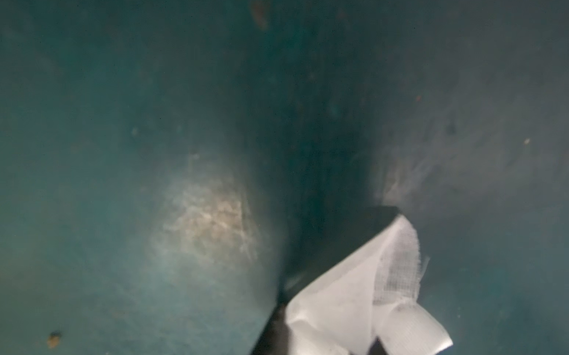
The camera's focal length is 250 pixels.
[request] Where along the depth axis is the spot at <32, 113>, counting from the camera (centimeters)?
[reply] Around 7.0cm.
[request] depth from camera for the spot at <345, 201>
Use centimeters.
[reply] Around 7.5cm.
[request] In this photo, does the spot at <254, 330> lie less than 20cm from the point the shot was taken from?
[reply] Yes.
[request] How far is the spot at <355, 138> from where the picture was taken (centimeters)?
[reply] Around 6.6cm.
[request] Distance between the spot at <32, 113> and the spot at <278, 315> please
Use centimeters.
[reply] Around 9.0cm.
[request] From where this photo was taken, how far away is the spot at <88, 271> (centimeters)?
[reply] Around 9.4cm.
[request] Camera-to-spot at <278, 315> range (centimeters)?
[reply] Around 9.1cm.
